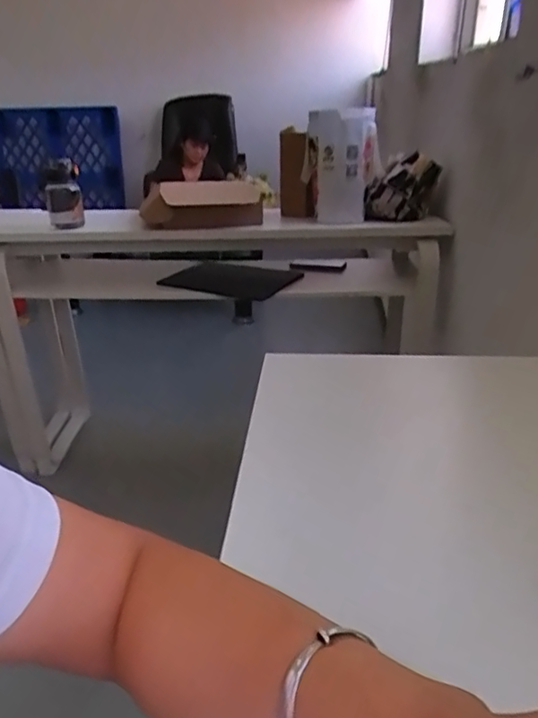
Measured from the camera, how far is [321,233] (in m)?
1.448

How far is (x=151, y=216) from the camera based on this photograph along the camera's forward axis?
1413 mm

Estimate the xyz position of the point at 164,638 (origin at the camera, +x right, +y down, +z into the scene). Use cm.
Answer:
(-5.4, 14.4, 29.0)

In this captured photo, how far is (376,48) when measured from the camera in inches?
95.26

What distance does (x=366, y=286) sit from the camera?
151.7 cm

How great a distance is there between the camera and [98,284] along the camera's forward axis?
1.702 metres

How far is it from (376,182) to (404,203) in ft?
0.290

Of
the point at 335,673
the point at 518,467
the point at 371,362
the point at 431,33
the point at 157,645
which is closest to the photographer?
the point at 335,673

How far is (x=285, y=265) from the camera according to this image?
64.64 inches

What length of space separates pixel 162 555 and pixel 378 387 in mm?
451

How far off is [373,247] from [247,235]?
0.331m

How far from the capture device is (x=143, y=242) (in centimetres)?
144.6

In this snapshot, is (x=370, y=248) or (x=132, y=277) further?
(x=132, y=277)

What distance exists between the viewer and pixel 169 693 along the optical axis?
0.286 m

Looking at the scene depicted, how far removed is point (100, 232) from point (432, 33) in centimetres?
104.4

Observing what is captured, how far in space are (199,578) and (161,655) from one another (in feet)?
0.144

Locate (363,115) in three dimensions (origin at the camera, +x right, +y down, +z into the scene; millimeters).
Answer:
(221, -568, 1314)

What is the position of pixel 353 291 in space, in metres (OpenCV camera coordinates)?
(0.225, -0.180, 1.498)

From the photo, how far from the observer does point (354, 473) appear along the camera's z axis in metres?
0.751

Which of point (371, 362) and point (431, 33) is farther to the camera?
point (431, 33)

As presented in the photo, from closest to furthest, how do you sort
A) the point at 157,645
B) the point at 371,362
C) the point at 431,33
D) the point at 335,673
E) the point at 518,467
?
1. the point at 335,673
2. the point at 157,645
3. the point at 518,467
4. the point at 371,362
5. the point at 431,33

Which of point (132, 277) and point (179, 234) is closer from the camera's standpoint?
point (179, 234)

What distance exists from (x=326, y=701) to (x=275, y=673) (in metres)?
0.037
